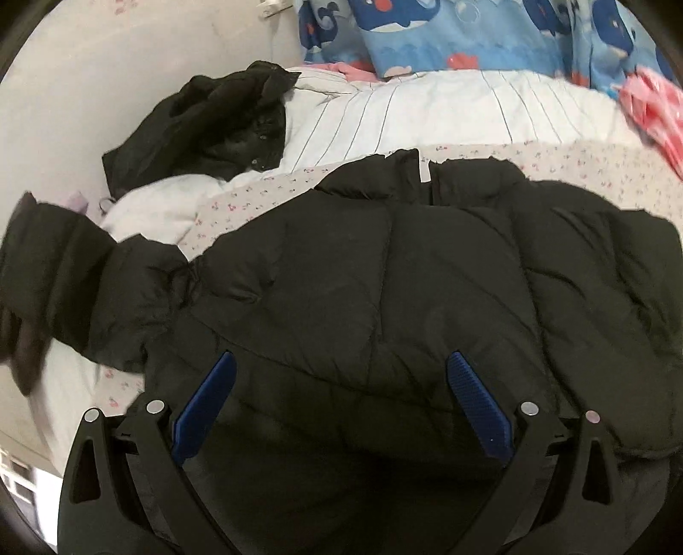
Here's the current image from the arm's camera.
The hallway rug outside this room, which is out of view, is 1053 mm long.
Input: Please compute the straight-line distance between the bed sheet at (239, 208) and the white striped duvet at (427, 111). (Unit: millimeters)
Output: 418 millimeters
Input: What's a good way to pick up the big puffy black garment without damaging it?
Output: Pinch a thick fold of the fabric gently and lift slowly so it doesn't snag or tear.
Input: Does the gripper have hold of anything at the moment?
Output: It doesn't appear to be gripping anything, though its fingers are over the black padded garment.
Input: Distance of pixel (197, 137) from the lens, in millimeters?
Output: 458 millimeters
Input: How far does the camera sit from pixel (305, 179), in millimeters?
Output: 432 millimeters
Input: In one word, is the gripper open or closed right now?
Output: Open
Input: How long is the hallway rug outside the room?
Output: 1053 mm
